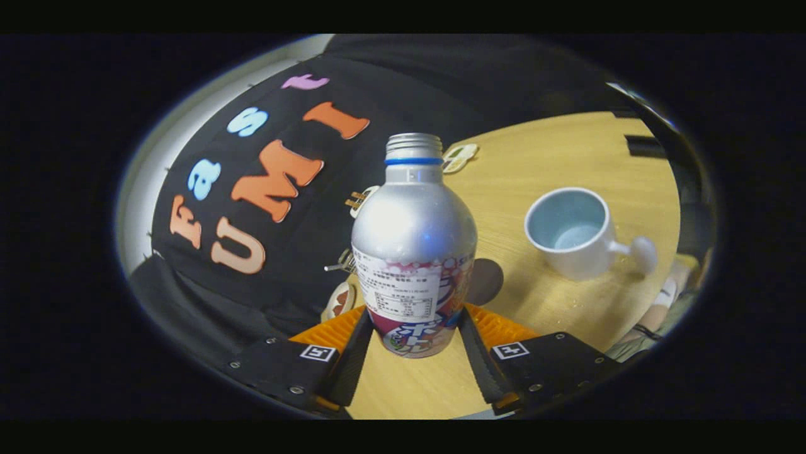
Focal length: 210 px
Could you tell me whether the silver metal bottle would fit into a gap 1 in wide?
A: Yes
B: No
B
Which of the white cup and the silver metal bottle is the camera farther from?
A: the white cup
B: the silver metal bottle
A
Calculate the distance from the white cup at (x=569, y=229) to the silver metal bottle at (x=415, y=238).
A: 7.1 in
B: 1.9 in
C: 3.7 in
A
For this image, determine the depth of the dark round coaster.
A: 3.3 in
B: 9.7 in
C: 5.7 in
B
